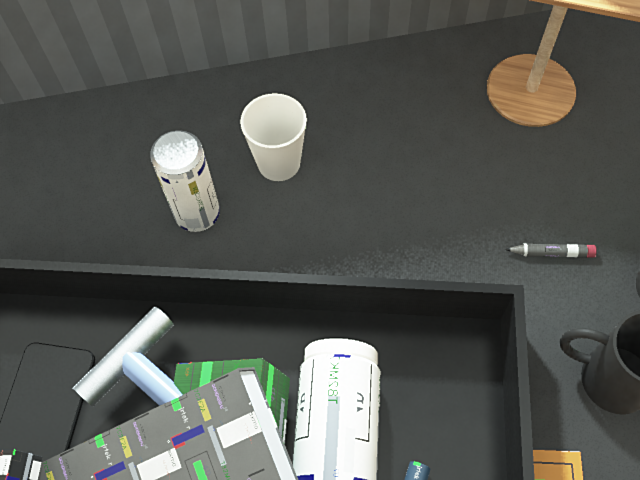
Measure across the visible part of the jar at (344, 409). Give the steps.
Real size ≈ 7.6 cm
Edge pixels: (297, 408), (378, 411)
Apparent size = √((378 − 297)² + (411 − 408)²) = 81 px
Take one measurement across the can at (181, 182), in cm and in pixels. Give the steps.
Real size ≈ 5.1 cm
Edge pixels: (163, 189), (209, 173)
Apparent size = √((209 − 163)² + (189 − 173)²) = 49 px
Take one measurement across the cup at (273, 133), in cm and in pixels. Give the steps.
Real size ≈ 10.1 cm
Edge pixels: (273, 94), (273, 180)
Apparent size = 180 − 94 = 86 px
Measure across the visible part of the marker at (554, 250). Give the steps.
Real size ≈ 9.8 cm
Edge pixels: (506, 249), (596, 251)
Apparent size = √((596 − 506)² + (251 − 249)²) = 90 px
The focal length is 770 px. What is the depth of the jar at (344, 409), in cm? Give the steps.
Depth = focal length × real size / apparent size = 770 × 7.6 / 81 = 72.2 cm
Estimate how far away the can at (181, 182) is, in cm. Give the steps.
Depth = focal length × real size / apparent size = 770 × 5.1 / 49 = 80.1 cm
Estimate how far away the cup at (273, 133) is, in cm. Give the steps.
Depth = focal length × real size / apparent size = 770 × 10.1 / 86 = 90.4 cm
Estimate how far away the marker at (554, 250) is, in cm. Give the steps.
Depth = focal length × real size / apparent size = 770 × 9.8 / 90 = 83.8 cm
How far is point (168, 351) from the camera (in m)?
0.820
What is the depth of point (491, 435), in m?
0.773
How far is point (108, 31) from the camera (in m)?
0.903
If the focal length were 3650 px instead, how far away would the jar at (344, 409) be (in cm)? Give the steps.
Depth = focal length × real size / apparent size = 3650 × 7.6 / 81 = 342.5 cm
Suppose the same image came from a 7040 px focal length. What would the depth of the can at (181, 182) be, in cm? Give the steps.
Depth = focal length × real size / apparent size = 7040 × 5.1 / 49 = 732.7 cm
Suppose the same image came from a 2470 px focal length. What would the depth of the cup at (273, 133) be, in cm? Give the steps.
Depth = focal length × real size / apparent size = 2470 × 10.1 / 86 = 290.1 cm
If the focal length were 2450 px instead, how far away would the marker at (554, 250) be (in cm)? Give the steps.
Depth = focal length × real size / apparent size = 2450 × 9.8 / 90 = 266.8 cm
